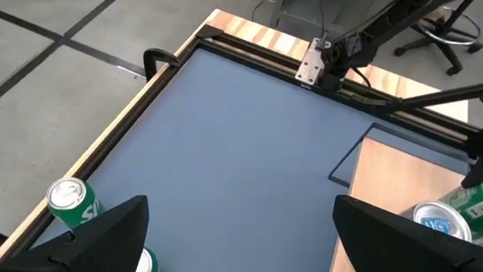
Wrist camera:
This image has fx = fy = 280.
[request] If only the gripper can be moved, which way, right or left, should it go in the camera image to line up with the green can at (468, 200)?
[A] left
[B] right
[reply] [B]
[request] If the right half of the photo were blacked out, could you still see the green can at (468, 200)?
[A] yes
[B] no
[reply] [B]
